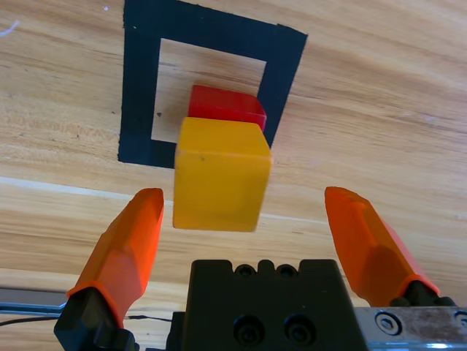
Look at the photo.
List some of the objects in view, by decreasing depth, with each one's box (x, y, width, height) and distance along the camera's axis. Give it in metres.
- red cube: [188, 85, 78, 45], 0.148 m
- yellow cube: [173, 117, 98, 115], 0.113 m

